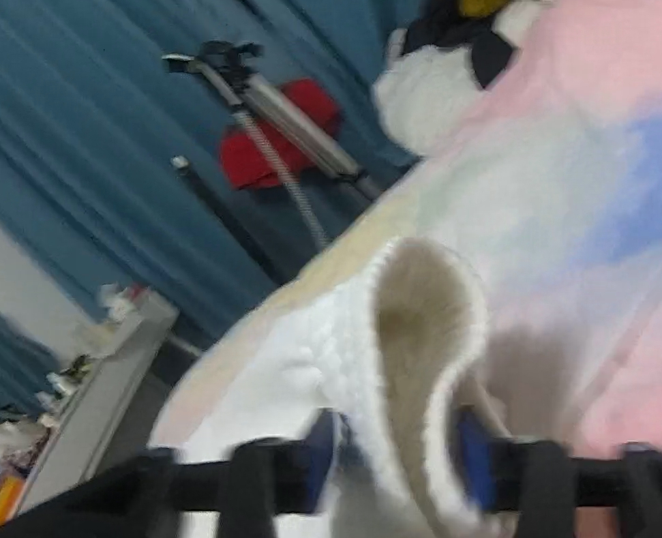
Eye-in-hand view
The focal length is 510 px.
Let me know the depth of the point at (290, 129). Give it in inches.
55.8 inches.
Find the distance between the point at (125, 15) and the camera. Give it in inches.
60.5 inches.
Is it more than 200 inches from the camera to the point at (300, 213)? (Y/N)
N.
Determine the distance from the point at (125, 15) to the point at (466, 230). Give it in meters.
1.672 meters.
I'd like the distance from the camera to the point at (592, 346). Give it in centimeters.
21.9 centimeters.
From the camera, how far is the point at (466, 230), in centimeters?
38.7 centimeters.
